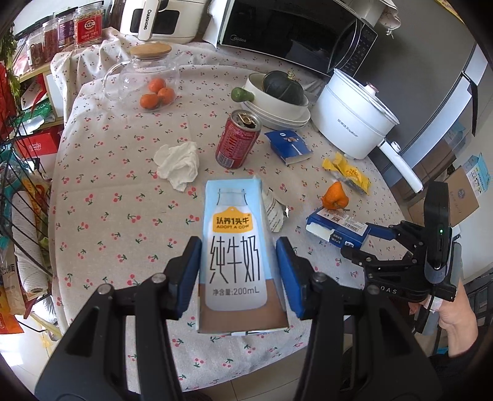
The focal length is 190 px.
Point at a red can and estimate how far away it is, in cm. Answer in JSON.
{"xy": [243, 126], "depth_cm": 25.0}
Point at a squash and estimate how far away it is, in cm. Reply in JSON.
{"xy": [278, 84], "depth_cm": 35.1}
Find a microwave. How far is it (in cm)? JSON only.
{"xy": [319, 41], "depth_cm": 36.2}
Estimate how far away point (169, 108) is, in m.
0.353
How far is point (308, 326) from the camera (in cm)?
19.3
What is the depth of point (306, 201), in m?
0.313
